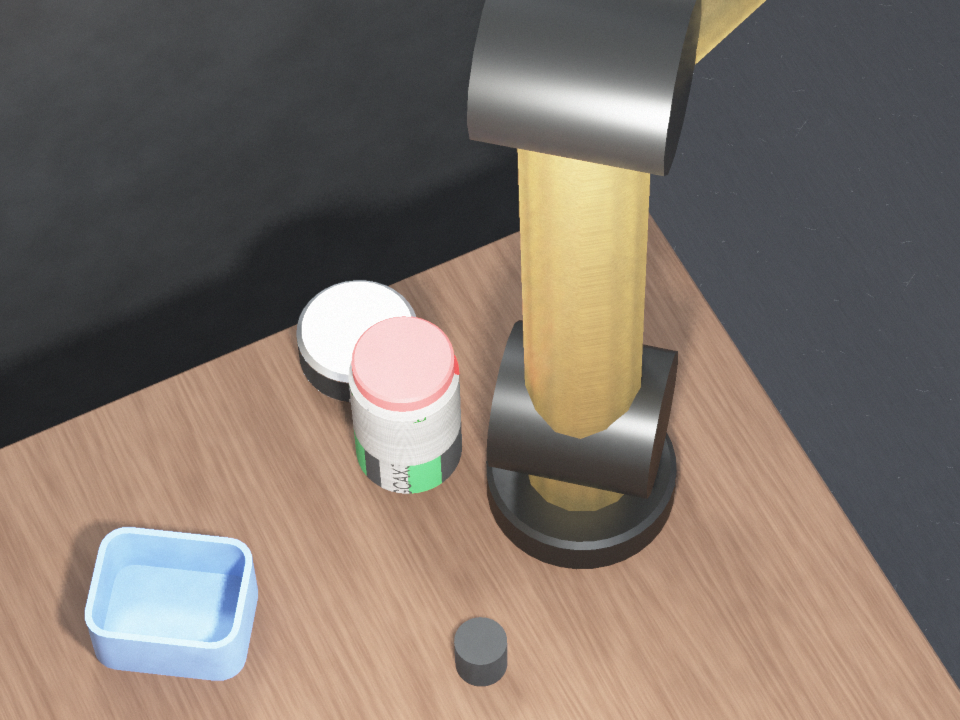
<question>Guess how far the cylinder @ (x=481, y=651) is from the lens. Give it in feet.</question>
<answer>6.0ft</answer>
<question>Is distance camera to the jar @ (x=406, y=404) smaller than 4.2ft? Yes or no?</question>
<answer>No</answer>
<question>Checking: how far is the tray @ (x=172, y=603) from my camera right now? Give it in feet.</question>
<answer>6.2ft</answer>
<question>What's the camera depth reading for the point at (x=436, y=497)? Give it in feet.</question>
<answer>6.4ft</answer>
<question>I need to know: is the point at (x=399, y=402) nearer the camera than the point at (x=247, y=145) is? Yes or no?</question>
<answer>Yes</answer>
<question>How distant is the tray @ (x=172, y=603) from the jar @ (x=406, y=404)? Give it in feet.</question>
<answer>0.7ft</answer>
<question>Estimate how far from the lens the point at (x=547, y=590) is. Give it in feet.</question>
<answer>6.2ft</answer>
